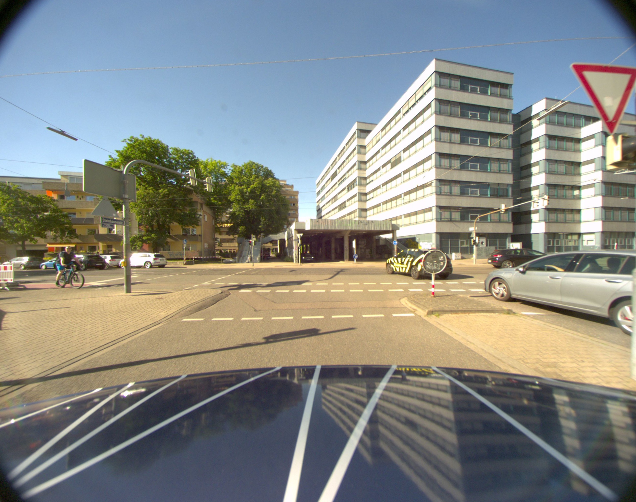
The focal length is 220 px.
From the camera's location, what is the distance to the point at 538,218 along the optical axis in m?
35.0

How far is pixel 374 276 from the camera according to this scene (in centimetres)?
1344

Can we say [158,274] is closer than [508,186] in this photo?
Yes

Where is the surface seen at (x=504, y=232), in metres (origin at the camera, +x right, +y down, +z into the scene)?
(28.33, -2.85, 33.90)

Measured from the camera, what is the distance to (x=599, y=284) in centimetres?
419

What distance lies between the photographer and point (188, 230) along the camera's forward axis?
38.7 m

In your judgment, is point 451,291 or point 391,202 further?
point 391,202

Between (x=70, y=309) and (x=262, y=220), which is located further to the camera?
(x=262, y=220)

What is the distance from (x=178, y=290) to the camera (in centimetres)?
975

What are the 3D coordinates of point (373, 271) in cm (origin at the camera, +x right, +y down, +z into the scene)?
(394, 151, 1604)

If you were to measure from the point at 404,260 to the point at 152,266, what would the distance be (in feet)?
81.0

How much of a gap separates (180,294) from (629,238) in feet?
201

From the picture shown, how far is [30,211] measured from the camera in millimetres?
28485

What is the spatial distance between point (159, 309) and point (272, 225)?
161ft

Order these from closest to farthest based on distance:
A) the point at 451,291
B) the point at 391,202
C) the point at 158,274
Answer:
1. the point at 451,291
2. the point at 158,274
3. the point at 391,202

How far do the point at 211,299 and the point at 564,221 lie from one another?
50.9 m

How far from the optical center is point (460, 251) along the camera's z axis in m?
32.5

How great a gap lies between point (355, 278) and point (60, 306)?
1161 cm

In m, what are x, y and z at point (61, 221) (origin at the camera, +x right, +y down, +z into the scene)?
(-34.12, -3.84, 29.90)

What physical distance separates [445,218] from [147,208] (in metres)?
40.0

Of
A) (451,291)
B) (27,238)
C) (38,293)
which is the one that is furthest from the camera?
(27,238)

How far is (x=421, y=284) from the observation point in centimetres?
1041

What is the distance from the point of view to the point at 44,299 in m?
8.10
